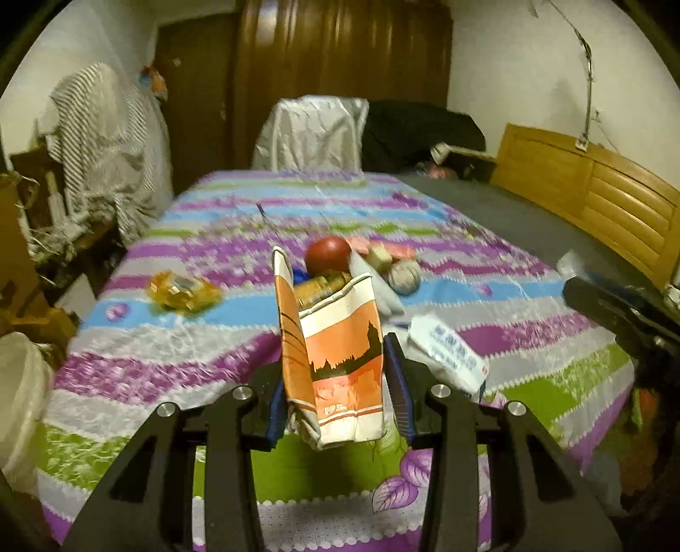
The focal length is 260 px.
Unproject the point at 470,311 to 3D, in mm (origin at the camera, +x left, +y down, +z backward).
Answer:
(-181, 41, -337)

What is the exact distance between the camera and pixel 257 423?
6.7 centimetres

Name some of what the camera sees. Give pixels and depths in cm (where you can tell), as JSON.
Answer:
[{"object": "red ball", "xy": [328, 254], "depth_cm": 34.8}, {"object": "yellow wrapper", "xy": [183, 291], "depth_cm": 27.0}, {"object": "grey crumpled wad", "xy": [404, 275], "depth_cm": 36.4}, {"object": "wooden headboard", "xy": [595, 200]}, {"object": "striped purple cover", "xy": [170, 340], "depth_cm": 23.4}]

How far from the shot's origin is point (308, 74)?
4.887 ft

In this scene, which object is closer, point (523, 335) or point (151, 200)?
point (523, 335)

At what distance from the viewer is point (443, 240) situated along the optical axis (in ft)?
1.87

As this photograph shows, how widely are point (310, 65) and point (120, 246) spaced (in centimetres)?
176.4

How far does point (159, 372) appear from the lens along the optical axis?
19.5cm

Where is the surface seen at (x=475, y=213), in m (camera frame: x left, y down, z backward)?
(-0.483, -0.252, -0.841)

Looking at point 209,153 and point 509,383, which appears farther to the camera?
point 209,153

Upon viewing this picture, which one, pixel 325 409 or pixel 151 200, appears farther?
pixel 151 200

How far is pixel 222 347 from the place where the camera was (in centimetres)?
24.1

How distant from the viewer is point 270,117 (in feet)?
5.02

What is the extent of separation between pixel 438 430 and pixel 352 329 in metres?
0.07

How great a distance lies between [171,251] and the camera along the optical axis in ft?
1.32

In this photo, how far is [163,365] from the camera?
204 mm

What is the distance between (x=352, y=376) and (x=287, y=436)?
0.11 metres

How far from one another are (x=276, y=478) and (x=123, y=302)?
305mm
